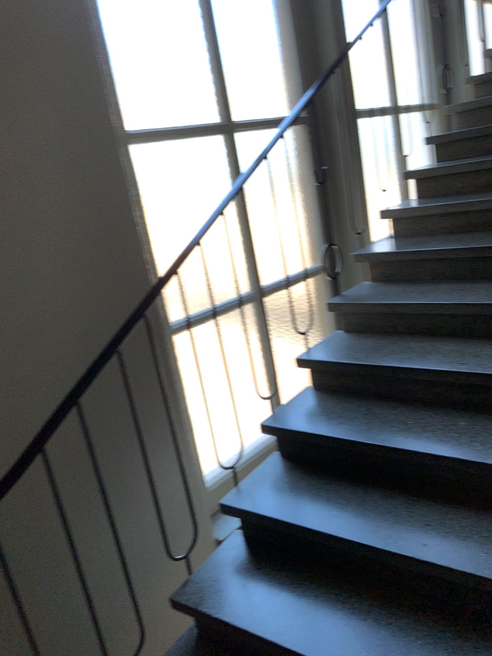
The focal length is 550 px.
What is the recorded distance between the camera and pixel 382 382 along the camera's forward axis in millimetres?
2158

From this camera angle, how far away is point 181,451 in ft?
7.46

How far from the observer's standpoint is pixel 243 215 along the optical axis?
2172mm

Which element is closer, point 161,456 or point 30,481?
point 30,481

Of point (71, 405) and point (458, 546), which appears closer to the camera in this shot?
point (458, 546)

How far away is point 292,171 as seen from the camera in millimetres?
3201

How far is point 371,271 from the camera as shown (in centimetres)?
270

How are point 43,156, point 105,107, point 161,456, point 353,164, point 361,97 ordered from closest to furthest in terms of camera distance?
point 43,156 → point 105,107 → point 161,456 → point 353,164 → point 361,97

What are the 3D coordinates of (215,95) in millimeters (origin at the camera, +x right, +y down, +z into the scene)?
(-142, -1084, 2625)

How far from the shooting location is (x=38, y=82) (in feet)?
5.74

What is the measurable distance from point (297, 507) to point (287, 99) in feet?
7.24

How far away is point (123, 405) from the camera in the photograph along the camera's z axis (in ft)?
6.75

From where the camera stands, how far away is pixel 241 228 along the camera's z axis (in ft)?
7.19

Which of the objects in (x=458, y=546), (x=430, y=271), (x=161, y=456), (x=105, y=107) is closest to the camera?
(x=458, y=546)

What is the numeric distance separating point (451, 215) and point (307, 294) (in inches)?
34.4

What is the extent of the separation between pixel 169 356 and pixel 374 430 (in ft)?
2.75

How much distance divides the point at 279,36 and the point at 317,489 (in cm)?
233

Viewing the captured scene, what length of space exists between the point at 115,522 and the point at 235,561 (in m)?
0.49

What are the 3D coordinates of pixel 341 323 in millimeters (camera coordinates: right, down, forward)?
(451, 10, 2570)

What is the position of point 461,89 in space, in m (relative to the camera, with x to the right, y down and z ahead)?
(1.41, -1.50, 3.56)

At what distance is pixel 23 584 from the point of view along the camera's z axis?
1.81 metres

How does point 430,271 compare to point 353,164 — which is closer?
point 430,271

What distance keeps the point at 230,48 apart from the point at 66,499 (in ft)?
7.04
